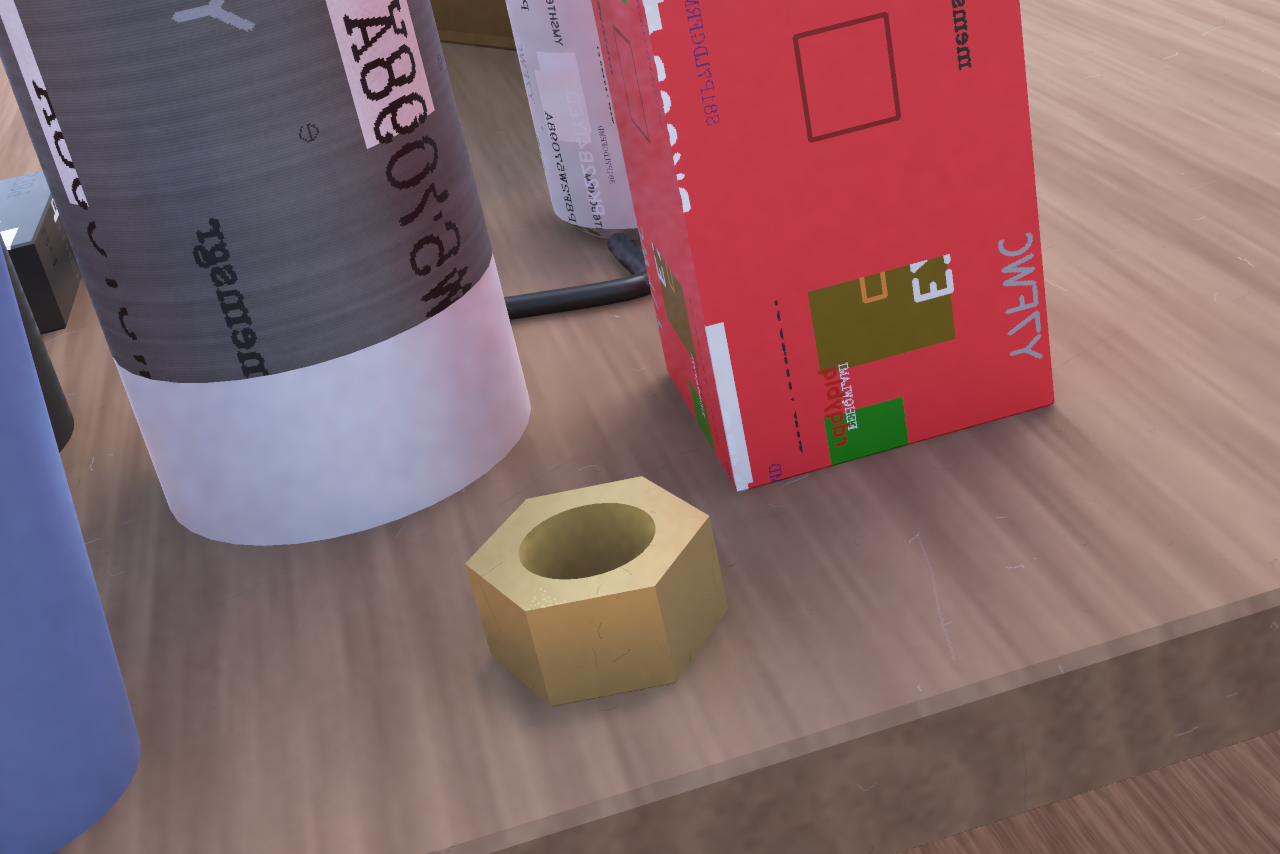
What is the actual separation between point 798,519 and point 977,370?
1.96 inches

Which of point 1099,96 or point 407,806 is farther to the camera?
point 1099,96

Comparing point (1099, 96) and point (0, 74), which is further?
point (0, 74)

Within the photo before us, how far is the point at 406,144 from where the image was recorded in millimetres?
337

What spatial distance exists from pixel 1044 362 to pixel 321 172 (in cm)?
15.1

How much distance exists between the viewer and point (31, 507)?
0.26 metres

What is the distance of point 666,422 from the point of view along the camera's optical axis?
0.38 m

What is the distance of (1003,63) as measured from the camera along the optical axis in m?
0.31

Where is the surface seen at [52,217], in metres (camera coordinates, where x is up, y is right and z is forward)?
(0.066, -0.186, 0.526)

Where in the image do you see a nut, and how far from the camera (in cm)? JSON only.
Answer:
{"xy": [607, 612], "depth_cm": 28.0}

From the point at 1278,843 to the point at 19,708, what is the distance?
113.1 cm

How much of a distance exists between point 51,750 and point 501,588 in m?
0.08

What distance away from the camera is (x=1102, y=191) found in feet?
1.46

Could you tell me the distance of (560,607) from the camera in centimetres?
27.9

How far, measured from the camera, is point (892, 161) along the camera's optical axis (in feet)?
1.04

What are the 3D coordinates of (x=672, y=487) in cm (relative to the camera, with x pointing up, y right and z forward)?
(-1.3, 0.7, 34.8)

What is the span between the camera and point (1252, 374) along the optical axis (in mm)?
343

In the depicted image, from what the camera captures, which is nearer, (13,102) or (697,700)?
(697,700)
